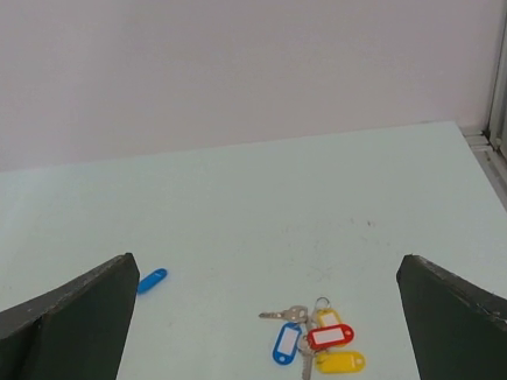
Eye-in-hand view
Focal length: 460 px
Is the blue tag @ (284,350) farther left than the robot hand?
no
Would translating the gripper in the image's +x direction increase its horizontal distance from the yellow-tagged key @ (337,361)?
no
